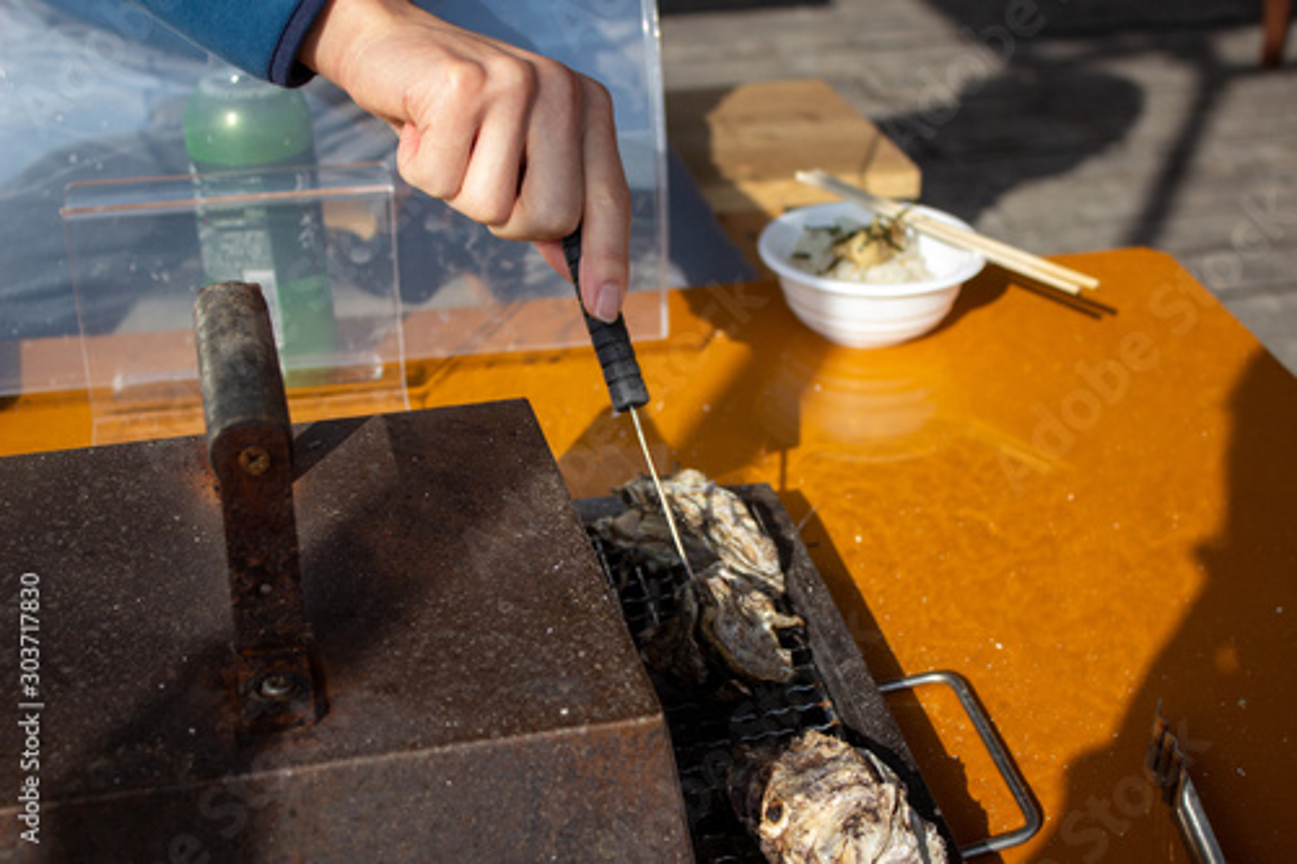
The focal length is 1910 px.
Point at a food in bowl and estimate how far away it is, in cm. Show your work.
Pixel: (867, 299)
Endpoints: (766, 265), (958, 294)
Apparent size = √((958 - 766)² + (294 - 265)²) = 194 px
Real size ≈ 11.4 cm
Distance = focal length · real size / apparent size = 1910 · 11.4 / 194 = 112.2 cm
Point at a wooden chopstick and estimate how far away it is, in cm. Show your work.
Pixel: (958, 237)
Endpoints: (797, 172), (1095, 286)
Apparent size = √((1095 - 797)² + (286 - 172)²) = 319 px
Real size ≈ 19.2 cm
Distance = focal length · real size / apparent size = 1910 · 19.2 / 319 = 115.0 cm
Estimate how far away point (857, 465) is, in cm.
103.5
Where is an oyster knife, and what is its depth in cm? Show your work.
Pixel: (621, 377)
Endpoints: (569, 234), (691, 577)
Apparent size = √((691 - 569)² + (577 - 234)²) = 364 px
Real size ≈ 15.2 cm
Distance = focal length · real size / apparent size = 1910 · 15.2 / 364 = 79.8 cm
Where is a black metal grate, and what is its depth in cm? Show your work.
Pixel: (717, 717)
Endpoints: (592, 533), (763, 860)
Apparent size = √((763 - 592)² + (860 - 533)²) = 369 px
Real size ≈ 15.9 cm
Distance = focal length · real size / apparent size = 1910 · 15.9 / 369 = 82.3 cm
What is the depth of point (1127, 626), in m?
0.918
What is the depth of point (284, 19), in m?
0.889
